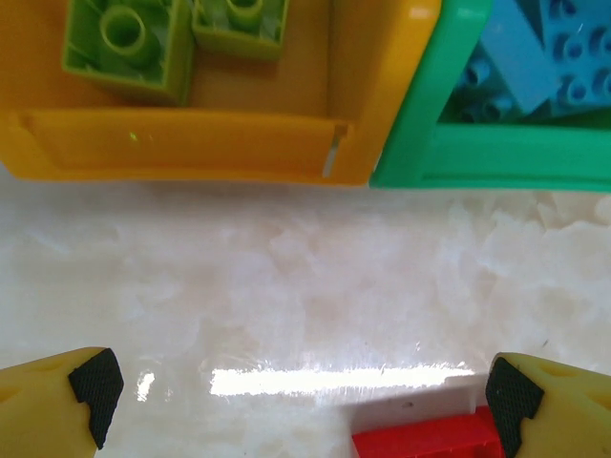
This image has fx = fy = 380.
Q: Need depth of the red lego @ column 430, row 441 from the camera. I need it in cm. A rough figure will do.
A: Roughly 17cm from the viewpoint.
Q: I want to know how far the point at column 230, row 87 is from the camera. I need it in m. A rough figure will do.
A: The point at column 230, row 87 sits about 0.15m away.
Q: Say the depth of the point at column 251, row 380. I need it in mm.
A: 172mm, roughly.
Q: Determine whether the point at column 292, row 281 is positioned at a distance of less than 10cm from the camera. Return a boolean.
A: false
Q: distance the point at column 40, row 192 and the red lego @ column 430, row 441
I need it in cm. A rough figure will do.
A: Around 20cm.
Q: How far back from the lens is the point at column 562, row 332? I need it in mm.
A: The camera is 190mm from the point at column 562, row 332.
